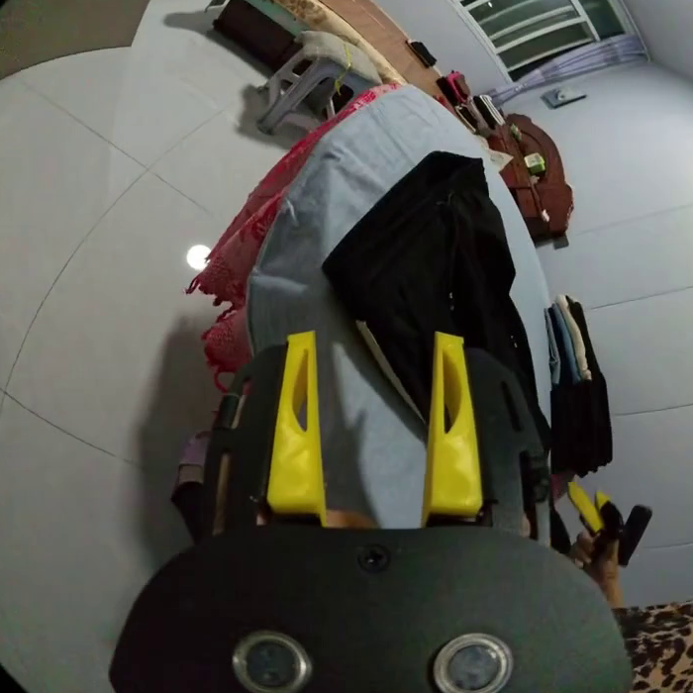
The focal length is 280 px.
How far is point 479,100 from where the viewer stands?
65.54 inches

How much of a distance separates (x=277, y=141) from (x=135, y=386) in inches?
50.38

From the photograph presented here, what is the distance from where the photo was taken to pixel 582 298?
3.980ft

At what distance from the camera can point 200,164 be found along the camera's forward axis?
0.910 m

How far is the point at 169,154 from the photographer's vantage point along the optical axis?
2.713 feet

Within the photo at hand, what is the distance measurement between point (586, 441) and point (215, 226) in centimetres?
156.1

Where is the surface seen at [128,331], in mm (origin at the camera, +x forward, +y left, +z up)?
(696, 657, 42)

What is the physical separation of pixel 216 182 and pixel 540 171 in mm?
2305

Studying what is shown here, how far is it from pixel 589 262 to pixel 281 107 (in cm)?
191.4

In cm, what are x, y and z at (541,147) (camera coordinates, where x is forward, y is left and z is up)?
(170.2, -169.7, 180.2)

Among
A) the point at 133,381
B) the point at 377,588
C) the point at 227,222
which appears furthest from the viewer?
the point at 227,222

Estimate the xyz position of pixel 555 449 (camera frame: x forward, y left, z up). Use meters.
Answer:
(0.771, -0.736, -0.376)

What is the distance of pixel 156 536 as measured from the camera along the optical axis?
1.985 ft

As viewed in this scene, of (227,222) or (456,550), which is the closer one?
(456,550)

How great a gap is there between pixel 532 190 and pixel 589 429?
169.2cm

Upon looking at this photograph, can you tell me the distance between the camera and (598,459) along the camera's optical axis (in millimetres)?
659

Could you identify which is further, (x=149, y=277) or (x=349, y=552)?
(x=149, y=277)

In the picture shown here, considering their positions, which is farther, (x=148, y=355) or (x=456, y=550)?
(x=148, y=355)

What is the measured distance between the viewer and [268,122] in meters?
1.108

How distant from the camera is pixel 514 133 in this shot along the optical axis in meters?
1.887

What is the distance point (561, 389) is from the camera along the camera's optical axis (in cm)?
84.9

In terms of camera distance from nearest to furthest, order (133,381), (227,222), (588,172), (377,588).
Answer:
(377,588)
(133,381)
(227,222)
(588,172)

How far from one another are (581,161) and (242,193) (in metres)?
2.466
